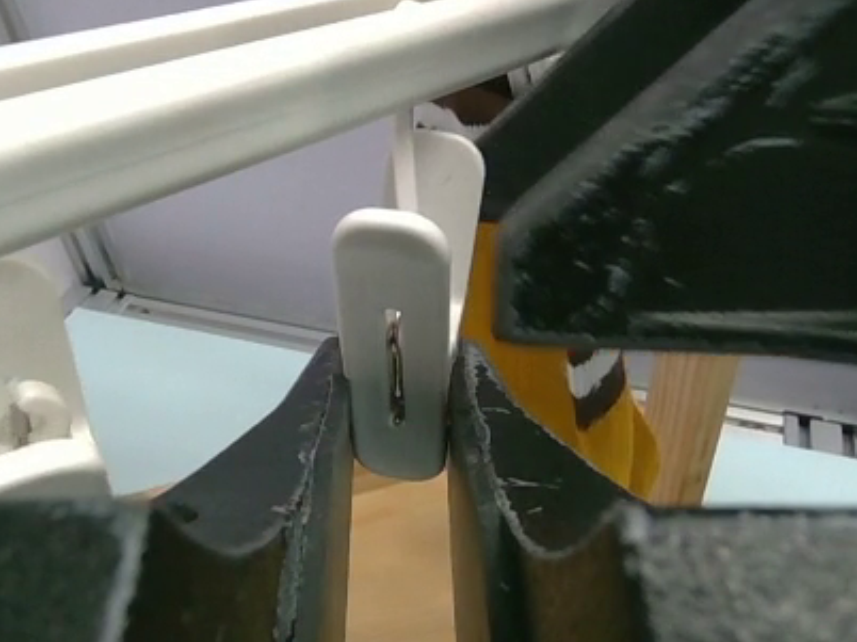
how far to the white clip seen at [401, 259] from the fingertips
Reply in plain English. Measured from the fingertips, the white clip seen at [401, 259] is 4.5 cm away.
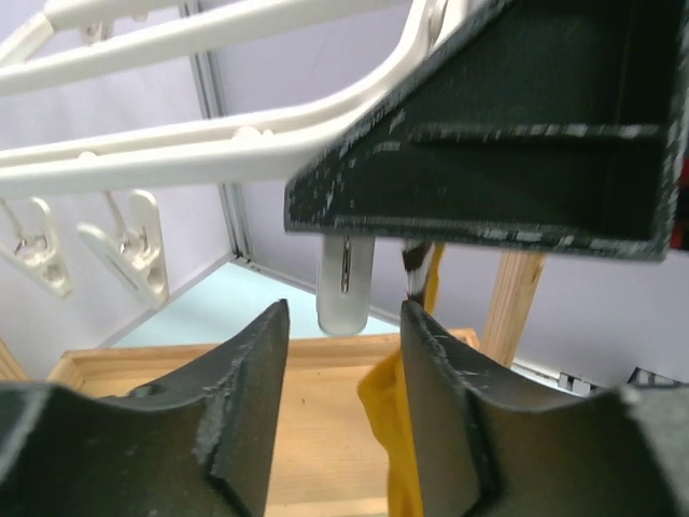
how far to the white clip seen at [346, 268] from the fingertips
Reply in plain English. Measured from the fingertips, the white clip seen at [346, 268] is 3.3 cm away.
